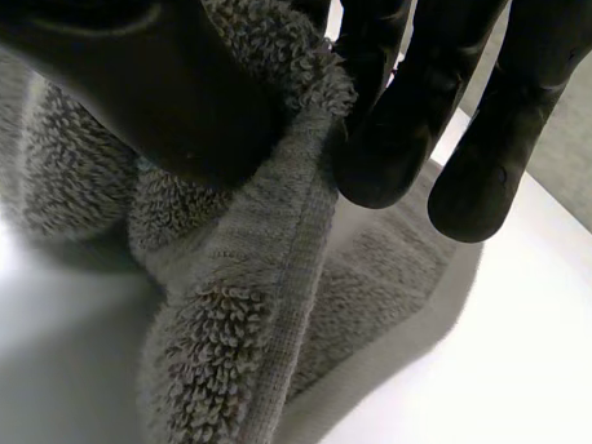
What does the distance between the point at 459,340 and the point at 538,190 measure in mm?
380

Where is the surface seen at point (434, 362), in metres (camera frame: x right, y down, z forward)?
(0.066, 0.067, 0.239)

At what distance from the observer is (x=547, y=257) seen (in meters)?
0.436

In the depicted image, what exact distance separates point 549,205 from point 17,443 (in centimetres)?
56.2

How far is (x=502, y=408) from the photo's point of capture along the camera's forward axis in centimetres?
24.1

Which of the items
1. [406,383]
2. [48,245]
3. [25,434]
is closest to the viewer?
[25,434]

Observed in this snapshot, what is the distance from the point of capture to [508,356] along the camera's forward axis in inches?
10.99

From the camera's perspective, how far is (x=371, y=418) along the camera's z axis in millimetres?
194

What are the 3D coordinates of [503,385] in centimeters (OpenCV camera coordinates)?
(10.7, 8.4, 25.6)

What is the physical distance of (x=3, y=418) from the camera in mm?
130

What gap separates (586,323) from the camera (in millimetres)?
382

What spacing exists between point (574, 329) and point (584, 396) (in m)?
0.074

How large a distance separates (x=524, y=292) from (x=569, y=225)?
247 millimetres

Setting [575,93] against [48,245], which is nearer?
[48,245]

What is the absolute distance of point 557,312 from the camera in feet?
1.194

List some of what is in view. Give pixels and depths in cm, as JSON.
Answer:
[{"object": "table", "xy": [480, 430], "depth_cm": 22.2}]

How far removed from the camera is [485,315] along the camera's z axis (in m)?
0.296

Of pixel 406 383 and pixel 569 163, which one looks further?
pixel 569 163
